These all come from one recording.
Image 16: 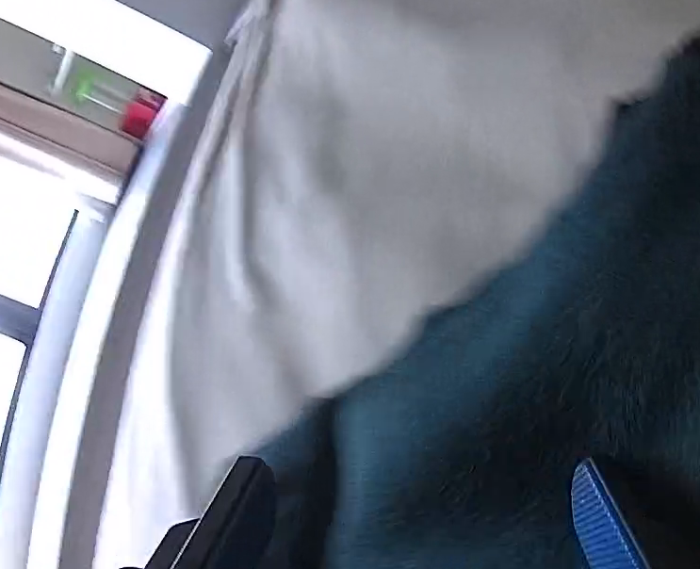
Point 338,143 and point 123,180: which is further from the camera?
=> point 123,180
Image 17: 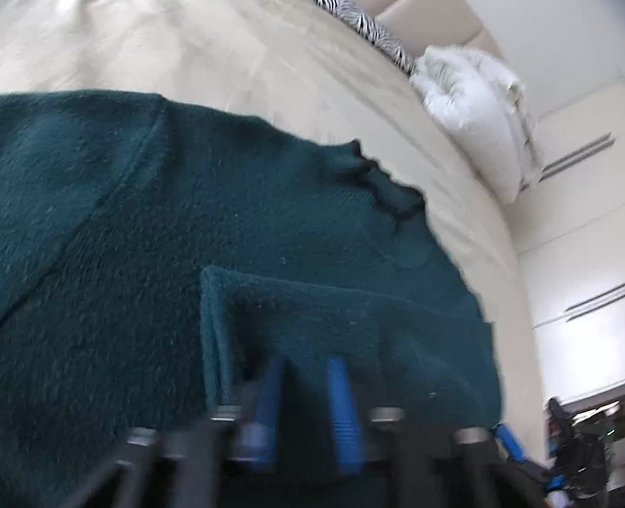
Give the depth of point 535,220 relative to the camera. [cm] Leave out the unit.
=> 158.3
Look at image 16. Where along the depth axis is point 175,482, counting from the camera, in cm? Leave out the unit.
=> 46.0
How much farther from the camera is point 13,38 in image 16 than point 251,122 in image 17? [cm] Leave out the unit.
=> 258.1
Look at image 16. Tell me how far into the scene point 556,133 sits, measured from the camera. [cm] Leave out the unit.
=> 23.0
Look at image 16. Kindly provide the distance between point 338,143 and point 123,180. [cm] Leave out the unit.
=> 314.1
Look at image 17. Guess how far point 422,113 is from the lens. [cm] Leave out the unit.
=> 81.4
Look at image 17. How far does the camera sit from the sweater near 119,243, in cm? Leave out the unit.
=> 9.8
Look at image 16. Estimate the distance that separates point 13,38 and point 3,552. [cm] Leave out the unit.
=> 274.0
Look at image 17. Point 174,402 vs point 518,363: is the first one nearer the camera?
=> Yes.
